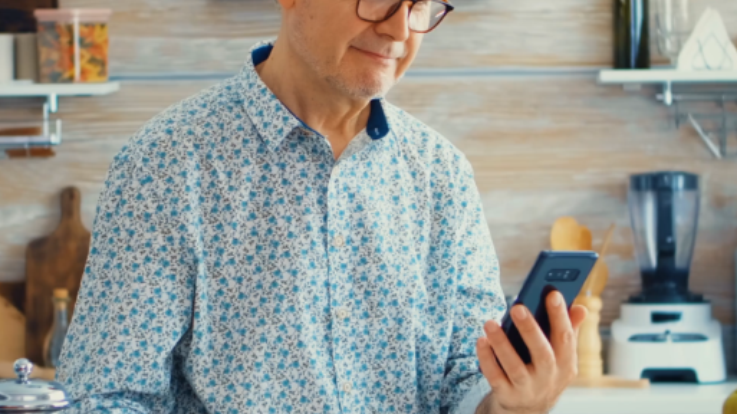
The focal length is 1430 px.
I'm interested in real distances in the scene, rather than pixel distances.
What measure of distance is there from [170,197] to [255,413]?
11.2 inches

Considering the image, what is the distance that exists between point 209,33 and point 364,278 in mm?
1754

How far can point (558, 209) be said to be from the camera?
3481 mm

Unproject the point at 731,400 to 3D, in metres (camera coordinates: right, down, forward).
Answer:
(0.33, 0.18, 1.33)

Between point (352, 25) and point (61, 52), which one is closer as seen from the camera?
point (352, 25)

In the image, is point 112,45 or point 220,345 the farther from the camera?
point 112,45

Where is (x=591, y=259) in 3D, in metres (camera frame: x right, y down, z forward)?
(0.22, 0.05, 1.46)

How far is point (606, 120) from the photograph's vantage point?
348 cm

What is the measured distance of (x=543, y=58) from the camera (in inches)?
136

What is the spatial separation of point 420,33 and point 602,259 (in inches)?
72.0

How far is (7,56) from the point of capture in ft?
11.0

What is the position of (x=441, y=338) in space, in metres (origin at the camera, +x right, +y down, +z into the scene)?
(0.09, 0.17, 1.87)

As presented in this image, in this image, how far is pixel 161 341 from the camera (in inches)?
67.1

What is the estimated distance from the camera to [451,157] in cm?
194

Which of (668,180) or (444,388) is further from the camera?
(668,180)

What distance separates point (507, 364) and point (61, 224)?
2120 mm

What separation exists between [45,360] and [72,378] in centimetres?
172

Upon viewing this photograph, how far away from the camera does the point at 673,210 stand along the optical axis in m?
3.33

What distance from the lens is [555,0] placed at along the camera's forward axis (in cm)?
345

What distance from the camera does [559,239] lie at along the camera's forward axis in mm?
3400

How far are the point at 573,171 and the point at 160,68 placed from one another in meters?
1.03
